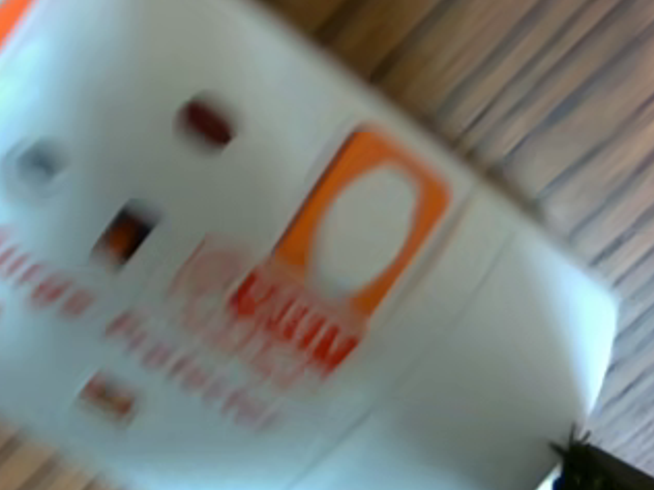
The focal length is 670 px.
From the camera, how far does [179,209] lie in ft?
0.255

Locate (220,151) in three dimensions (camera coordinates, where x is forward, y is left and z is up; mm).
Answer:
(76, 12, 11)

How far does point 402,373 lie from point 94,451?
0.145 ft

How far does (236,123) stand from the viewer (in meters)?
0.076

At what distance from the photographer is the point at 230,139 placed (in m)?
0.076

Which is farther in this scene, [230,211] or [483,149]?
[483,149]

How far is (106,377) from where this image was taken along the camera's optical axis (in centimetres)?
8.6

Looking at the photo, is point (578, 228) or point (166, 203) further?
point (578, 228)

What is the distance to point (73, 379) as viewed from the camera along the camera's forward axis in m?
0.086

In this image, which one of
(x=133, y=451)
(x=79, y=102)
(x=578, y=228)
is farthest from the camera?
(x=578, y=228)

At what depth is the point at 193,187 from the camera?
77 mm

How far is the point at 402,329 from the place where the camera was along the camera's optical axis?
0.088 metres

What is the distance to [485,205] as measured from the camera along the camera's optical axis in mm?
88

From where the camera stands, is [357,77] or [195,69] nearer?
[195,69]

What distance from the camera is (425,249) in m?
0.086

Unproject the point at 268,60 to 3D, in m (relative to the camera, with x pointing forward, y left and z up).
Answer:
(0.076, 0.007, 0.021)

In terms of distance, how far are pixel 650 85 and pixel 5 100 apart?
0.089 m

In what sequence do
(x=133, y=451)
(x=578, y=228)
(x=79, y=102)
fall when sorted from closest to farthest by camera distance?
(x=79, y=102), (x=133, y=451), (x=578, y=228)

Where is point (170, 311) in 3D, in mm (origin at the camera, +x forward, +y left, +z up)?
(82, 20, -8)

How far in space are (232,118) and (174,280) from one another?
2.1cm

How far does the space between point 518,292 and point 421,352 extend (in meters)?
0.015

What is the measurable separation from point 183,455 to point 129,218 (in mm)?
37
